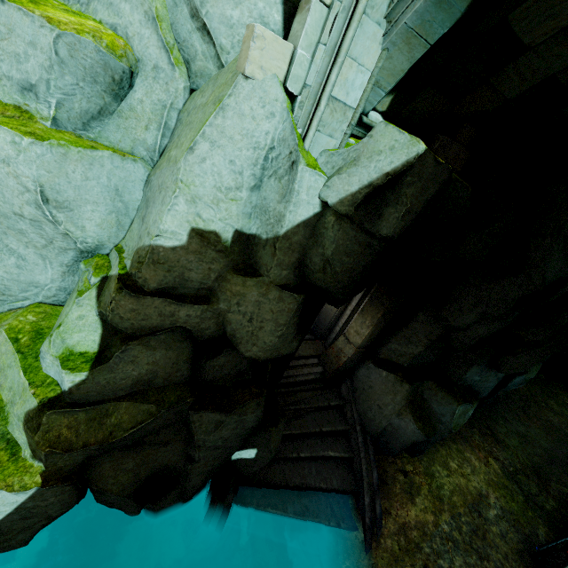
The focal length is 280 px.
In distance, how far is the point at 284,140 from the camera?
3.61 m

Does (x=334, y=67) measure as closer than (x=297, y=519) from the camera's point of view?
Yes

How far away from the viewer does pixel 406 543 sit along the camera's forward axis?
7000 mm

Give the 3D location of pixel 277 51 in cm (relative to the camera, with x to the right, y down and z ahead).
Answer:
(-7, -259, 316)

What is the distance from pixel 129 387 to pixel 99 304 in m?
1.32

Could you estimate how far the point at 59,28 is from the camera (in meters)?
3.21

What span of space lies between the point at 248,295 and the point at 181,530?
19.6 ft

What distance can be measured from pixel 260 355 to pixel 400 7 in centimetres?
488

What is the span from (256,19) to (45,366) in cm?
543

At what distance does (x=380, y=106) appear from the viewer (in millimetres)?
4188

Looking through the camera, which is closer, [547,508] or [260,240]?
[260,240]

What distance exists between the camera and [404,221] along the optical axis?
11.5 ft

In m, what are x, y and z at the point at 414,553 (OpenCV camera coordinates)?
(3.17, 6.52, 6.88)

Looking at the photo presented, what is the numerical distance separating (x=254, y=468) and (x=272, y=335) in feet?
13.1

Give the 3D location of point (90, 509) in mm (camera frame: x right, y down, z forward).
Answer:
(-4148, 4831, 6074)

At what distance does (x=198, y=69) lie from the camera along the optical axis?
3.92 metres

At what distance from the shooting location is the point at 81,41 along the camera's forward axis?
3332 millimetres

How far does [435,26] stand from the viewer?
3.11 metres

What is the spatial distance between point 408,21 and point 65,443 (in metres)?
6.78

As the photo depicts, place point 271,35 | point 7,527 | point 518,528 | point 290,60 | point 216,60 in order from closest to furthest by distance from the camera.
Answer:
point 271,35
point 290,60
point 216,60
point 7,527
point 518,528

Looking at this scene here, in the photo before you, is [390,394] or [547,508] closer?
[390,394]

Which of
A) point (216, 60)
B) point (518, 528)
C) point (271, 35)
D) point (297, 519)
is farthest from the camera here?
point (518, 528)

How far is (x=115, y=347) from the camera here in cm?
411
